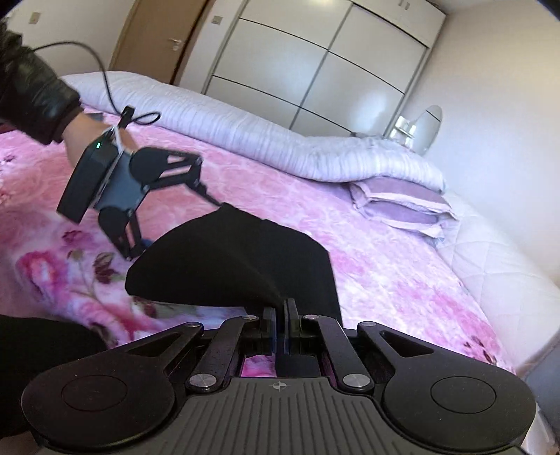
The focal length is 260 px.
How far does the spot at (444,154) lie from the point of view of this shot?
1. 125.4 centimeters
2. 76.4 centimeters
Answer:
1. 125.4 centimeters
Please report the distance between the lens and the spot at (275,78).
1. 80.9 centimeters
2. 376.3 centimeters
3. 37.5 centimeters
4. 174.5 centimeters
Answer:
4. 174.5 centimeters
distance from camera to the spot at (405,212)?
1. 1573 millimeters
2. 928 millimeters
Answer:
2. 928 millimeters
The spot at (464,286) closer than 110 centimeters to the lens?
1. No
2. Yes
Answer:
2. Yes
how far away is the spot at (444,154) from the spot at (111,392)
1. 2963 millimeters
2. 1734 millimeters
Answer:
2. 1734 millimeters
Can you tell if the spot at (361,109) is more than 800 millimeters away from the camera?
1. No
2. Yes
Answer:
2. Yes
